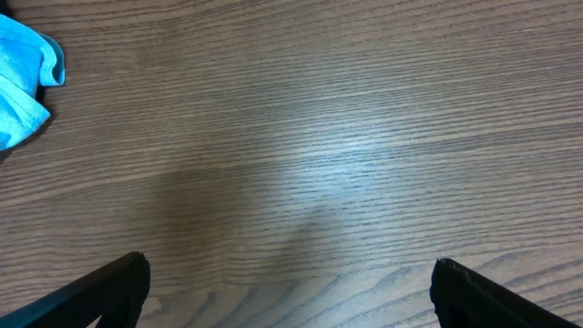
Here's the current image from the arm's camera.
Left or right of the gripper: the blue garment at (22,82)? left
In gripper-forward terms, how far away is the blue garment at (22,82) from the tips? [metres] 0.13
